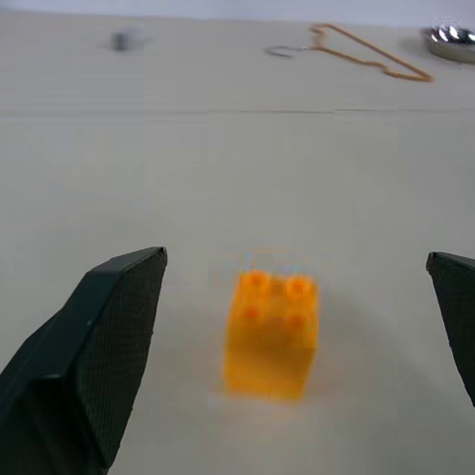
[request] How wide should I open the fingers to get around the orange cube?
[reply] 1.3 inches
[request] What is the depth value of the orange cube?
[reply] 5.5 inches
